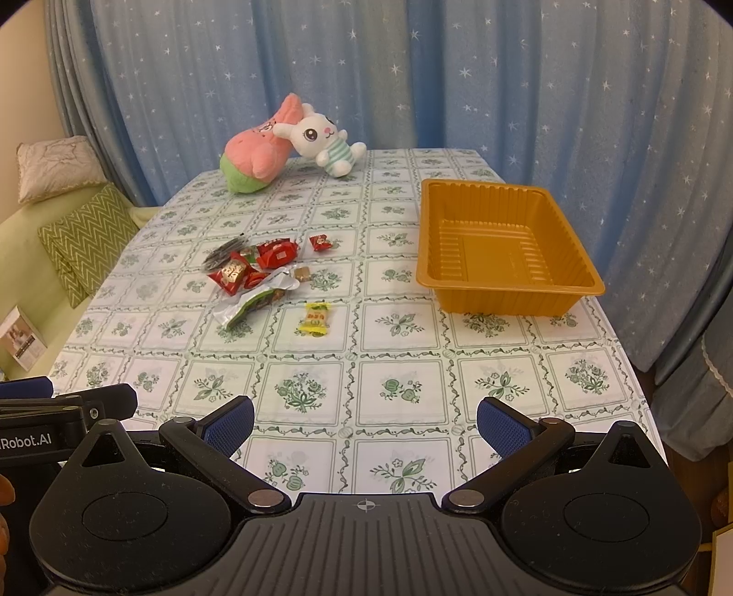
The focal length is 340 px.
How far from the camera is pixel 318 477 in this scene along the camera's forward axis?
0.876 feet

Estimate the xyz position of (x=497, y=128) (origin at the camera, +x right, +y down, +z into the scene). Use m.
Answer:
(0.358, -0.512, 0.780)

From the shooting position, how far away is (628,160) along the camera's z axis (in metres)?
0.671

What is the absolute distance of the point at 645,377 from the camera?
1070 mm

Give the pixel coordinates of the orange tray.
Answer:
[504, 280]

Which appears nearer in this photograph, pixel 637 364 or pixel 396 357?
pixel 396 357

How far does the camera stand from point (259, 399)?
0.329 m

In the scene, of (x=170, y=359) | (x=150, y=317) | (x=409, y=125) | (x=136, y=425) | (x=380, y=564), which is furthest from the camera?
(x=409, y=125)

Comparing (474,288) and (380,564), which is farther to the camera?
(474,288)

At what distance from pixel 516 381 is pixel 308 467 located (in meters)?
0.215

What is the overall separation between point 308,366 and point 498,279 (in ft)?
0.875

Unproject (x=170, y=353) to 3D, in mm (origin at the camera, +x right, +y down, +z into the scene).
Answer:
(-243, 45, 379)

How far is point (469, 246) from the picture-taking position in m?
0.483

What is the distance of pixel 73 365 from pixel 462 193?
664 millimetres

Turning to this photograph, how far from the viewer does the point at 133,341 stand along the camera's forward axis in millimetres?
398

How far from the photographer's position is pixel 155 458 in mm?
73

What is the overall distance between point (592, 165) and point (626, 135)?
14.4 cm

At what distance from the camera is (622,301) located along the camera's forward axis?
3.438 feet
